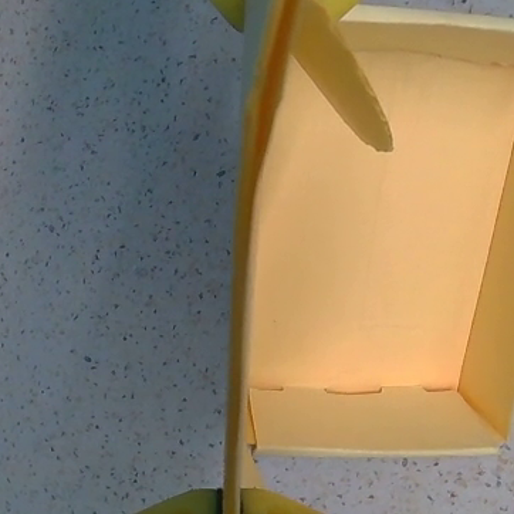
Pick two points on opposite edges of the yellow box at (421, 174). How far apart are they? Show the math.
Physical size ≈ 15.0 cm
Edge pixels: (396, 453), (437, 13)
Size in the image = √((437 - 396)² + (453 - 13)²) = 442 px
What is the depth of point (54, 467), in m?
0.348
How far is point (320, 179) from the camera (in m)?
0.214
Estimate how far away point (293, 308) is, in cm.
23.0
